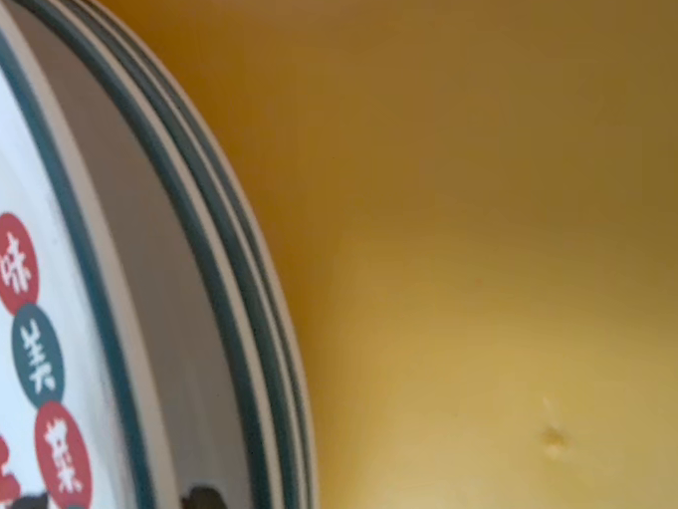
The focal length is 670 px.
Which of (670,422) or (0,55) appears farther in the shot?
(670,422)

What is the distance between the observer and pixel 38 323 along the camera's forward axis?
0.117 meters

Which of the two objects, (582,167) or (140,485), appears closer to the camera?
(140,485)

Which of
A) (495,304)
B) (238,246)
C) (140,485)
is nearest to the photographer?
(140,485)

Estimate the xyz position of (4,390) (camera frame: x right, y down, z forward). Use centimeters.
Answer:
(-6.8, 2.7, 13.0)

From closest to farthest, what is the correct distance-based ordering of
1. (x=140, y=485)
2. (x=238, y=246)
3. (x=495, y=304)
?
(x=140, y=485) → (x=238, y=246) → (x=495, y=304)

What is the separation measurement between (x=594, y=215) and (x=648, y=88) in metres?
0.020

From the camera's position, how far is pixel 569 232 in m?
0.129

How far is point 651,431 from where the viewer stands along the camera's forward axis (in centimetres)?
13.2

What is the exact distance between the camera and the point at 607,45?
0.121m

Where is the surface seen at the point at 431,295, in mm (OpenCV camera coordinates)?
(15, 6, 139)

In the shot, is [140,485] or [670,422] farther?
[670,422]

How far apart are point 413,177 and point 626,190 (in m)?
0.032

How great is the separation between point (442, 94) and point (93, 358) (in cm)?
8.1

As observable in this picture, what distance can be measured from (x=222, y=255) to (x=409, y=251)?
0.044 m

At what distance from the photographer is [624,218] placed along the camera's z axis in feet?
0.414

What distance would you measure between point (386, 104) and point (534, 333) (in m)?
0.044

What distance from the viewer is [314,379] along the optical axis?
0.150 meters

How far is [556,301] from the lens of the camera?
13.2 centimetres

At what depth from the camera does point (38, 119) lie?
7.8 centimetres

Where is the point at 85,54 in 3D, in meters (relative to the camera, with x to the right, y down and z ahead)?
(-0.041, -0.031, 0.103)

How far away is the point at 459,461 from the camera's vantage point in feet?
0.470

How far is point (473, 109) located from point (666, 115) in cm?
2.6
